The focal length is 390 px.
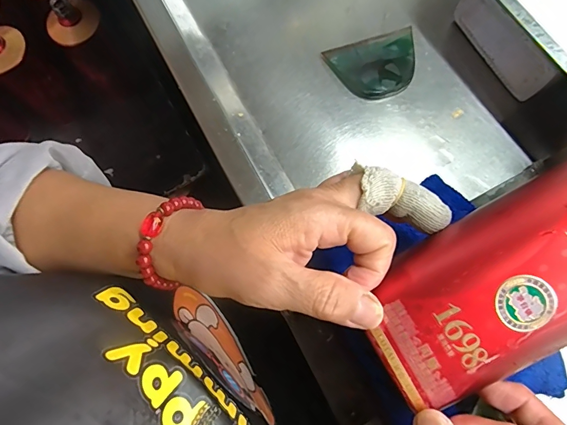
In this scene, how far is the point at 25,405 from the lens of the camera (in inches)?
5.63

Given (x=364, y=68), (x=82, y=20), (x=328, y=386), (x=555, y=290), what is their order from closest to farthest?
(x=555, y=290), (x=328, y=386), (x=364, y=68), (x=82, y=20)

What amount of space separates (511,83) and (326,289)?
0.288 meters

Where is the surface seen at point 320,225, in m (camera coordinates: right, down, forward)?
(0.018, 0.006, 0.192)

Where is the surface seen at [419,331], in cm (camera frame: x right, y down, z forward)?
(6.6, 5.8, 18.9)

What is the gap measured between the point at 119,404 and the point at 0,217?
140 mm

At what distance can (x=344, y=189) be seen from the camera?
0.722 feet

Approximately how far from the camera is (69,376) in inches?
6.33

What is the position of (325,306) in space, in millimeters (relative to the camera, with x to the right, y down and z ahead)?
(20, 43, 180)

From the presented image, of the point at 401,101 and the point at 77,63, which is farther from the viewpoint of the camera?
the point at 77,63

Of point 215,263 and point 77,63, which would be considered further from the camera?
point 77,63

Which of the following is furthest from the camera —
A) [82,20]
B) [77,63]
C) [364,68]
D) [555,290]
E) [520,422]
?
[77,63]

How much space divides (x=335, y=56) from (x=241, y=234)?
23.6cm

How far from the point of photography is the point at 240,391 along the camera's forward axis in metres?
0.259

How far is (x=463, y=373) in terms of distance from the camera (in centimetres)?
18.8

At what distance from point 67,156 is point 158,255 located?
0.131 meters

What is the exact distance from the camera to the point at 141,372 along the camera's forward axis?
0.594 ft

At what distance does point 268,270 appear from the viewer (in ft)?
0.592

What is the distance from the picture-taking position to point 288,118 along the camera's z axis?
13.69 inches

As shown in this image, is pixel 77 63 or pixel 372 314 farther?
pixel 77 63

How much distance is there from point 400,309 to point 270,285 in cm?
6.8

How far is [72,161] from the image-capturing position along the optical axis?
28.5 centimetres

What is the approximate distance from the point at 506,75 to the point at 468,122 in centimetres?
5.4
